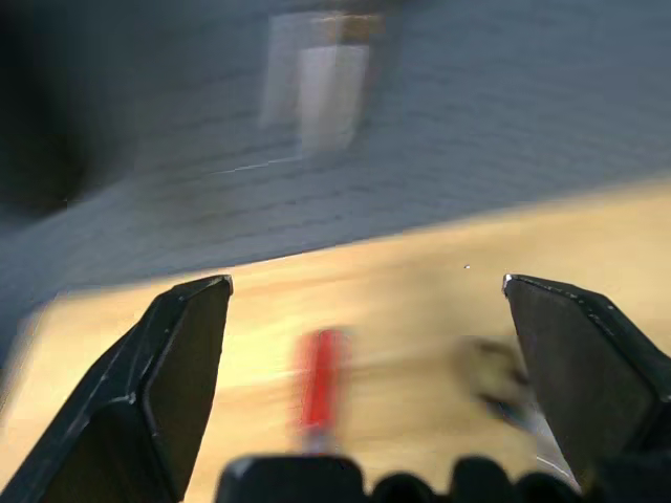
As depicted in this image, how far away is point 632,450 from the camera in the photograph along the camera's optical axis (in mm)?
64

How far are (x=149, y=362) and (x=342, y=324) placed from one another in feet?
0.840

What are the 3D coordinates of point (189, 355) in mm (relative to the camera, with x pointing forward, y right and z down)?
(76, -27, 19)

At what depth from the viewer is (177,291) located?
0.272ft

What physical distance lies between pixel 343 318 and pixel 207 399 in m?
0.238

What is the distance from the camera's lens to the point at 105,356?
6.7cm

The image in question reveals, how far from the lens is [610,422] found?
0.226 ft

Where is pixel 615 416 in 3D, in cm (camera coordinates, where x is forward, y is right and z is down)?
(6.8, 4.7, 2.7)

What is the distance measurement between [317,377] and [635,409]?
0.242 metres

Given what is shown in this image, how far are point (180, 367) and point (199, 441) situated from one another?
0.020 metres

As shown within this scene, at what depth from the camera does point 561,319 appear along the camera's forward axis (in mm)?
82

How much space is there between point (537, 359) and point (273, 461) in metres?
0.064

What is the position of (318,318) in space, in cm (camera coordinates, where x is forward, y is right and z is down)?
(32.2, -1.4, 5.0)

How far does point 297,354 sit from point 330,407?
48 mm

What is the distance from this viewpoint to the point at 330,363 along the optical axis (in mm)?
296

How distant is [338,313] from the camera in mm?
323

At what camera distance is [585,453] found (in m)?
0.075

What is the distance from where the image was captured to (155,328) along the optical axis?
72mm
